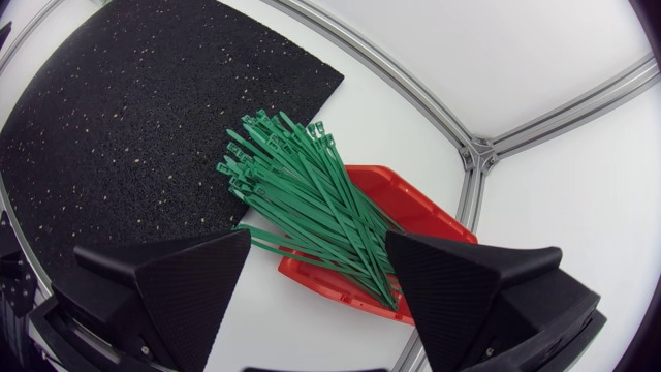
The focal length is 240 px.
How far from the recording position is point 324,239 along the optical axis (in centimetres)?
25.8

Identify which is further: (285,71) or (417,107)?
(417,107)

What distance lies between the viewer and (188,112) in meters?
0.288

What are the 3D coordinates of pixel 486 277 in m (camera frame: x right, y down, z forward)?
(0.039, 0.024, 0.041)

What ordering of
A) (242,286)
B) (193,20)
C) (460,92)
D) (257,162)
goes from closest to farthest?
1. (257,162)
2. (242,286)
3. (193,20)
4. (460,92)

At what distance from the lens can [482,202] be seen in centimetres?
42.7

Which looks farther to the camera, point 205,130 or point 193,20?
point 193,20

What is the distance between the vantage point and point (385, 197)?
0.278 m

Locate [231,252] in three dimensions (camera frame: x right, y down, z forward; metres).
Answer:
(-0.036, 0.032, 0.086)

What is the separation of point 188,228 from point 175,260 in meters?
0.241

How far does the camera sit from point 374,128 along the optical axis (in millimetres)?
409

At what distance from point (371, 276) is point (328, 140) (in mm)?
191

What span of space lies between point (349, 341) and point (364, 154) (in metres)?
0.304

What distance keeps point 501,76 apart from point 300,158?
424 mm

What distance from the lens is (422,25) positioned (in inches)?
13.72

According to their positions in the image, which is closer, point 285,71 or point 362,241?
point 362,241

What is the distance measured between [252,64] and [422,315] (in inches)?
15.30

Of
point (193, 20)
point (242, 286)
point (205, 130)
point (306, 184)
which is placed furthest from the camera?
point (193, 20)

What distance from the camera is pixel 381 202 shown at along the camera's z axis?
11.40 inches

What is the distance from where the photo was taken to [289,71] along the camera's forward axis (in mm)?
364

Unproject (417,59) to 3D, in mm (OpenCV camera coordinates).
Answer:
(201, -238, 417)

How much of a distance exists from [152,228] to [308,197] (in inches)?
8.00

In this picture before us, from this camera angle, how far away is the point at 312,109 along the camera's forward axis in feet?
1.178
